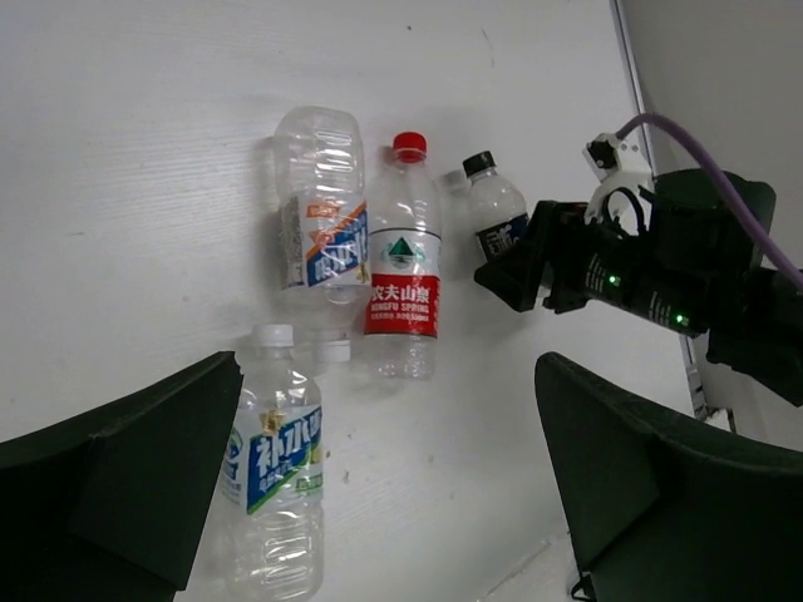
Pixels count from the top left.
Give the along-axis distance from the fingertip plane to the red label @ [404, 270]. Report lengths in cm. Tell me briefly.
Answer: About 19.9 cm.
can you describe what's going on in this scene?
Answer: several clear plastic bottles are lying on a pale surface, most with colourful labels. a black robot arm with green lights and a purple cable reaches in from the right, with its gripper at one of the bottles. two dark gripper fingers frame the bottom of the view.
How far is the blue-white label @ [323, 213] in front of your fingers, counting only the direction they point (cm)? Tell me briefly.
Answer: Around 20.2 cm to go.
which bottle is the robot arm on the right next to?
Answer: its gripper is right next to the small bottle with the dark label.
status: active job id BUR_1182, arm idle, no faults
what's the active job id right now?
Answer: it's BUR_1182
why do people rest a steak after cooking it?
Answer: resting lets the juices settle back into the meat so fewer run out when you cut it.
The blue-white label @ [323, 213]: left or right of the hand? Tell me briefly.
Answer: Left, that's it.
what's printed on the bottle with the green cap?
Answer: no bottle has a green cap; they're red, black and white
